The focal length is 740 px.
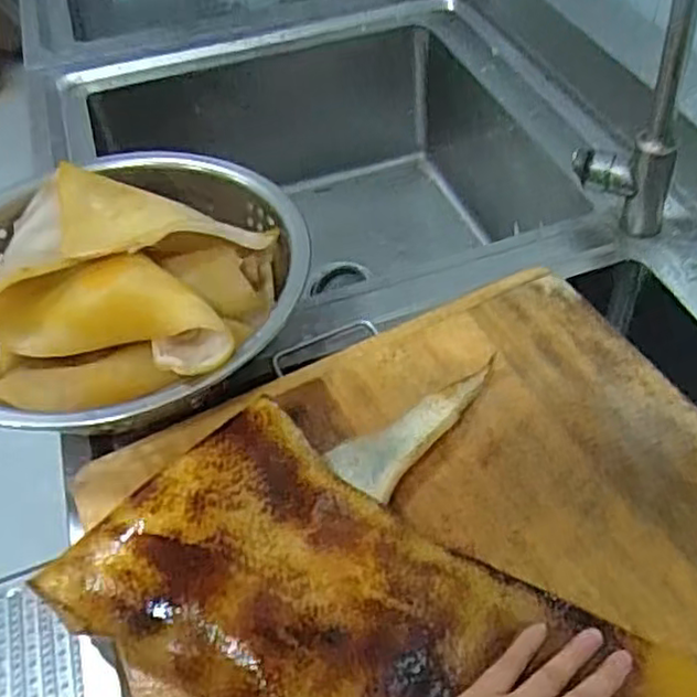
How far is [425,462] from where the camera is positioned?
1.834 feet

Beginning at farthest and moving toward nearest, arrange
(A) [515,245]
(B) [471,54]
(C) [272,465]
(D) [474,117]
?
(D) [474,117], (B) [471,54], (A) [515,245], (C) [272,465]

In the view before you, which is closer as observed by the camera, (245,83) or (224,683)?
(224,683)

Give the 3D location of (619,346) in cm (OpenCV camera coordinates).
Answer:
(23.4, -0.1, 61.6)

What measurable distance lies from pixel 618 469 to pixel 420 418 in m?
0.154

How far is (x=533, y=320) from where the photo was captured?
641mm

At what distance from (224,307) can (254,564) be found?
0.249 metres

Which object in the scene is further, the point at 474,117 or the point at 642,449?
the point at 474,117

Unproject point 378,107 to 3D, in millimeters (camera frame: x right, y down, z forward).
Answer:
(50, -393, 1188)

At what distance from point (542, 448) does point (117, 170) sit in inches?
19.61

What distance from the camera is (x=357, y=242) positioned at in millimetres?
1144

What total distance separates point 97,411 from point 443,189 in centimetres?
78.5

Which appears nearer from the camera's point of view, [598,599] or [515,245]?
[598,599]

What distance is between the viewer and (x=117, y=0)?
154.8 centimetres

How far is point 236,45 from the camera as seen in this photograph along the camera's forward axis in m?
1.092

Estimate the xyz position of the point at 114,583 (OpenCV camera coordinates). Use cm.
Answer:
(-14.3, 14.5, 47.9)

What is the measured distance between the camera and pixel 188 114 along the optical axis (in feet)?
3.813

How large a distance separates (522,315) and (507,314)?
0.042 ft

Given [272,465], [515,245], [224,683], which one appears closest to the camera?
[224,683]

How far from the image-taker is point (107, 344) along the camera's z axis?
2.065 feet

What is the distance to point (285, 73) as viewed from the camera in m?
1.145

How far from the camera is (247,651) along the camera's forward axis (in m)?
0.451

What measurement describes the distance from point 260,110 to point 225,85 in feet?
0.223
